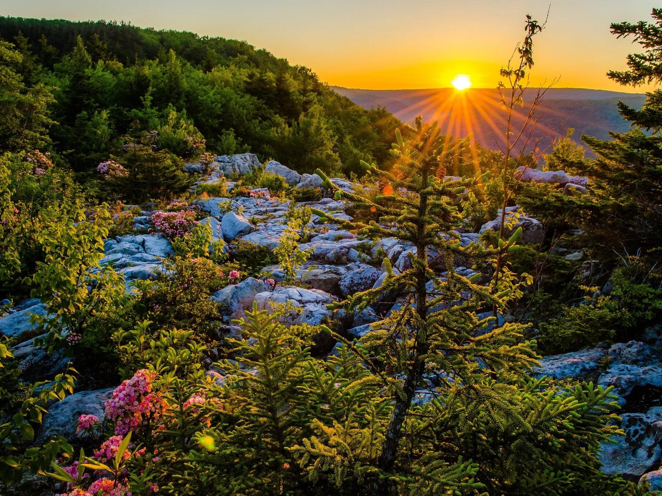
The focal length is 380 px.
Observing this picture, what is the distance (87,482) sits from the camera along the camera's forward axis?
278cm

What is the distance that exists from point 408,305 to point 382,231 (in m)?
0.43

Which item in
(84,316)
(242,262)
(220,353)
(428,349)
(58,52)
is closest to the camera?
(428,349)

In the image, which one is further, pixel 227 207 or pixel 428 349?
pixel 227 207

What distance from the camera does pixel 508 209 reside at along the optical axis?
31.6ft

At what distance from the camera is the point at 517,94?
6.80 meters

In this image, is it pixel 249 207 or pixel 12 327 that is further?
pixel 249 207

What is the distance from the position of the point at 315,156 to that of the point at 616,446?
2275 cm

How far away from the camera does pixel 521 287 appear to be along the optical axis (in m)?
6.82

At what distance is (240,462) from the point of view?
224 centimetres

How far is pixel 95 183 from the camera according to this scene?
598 inches

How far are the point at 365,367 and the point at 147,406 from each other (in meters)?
1.74

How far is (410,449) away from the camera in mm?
2238

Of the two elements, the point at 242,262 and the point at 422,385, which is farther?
the point at 242,262

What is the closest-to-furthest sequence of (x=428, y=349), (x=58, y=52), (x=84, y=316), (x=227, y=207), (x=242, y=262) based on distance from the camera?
(x=428, y=349) → (x=84, y=316) → (x=242, y=262) → (x=227, y=207) → (x=58, y=52)

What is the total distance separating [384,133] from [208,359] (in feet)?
102

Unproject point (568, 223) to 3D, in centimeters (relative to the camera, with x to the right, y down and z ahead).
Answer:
(452, -47, 727)

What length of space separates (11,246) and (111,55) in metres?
34.3

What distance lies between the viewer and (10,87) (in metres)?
16.1

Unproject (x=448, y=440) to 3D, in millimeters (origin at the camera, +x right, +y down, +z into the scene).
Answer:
(728, 1192, 2359)

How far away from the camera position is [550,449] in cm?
220

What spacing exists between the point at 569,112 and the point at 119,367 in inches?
2125

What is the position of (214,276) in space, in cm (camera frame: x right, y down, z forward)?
(-235, 57, 771)
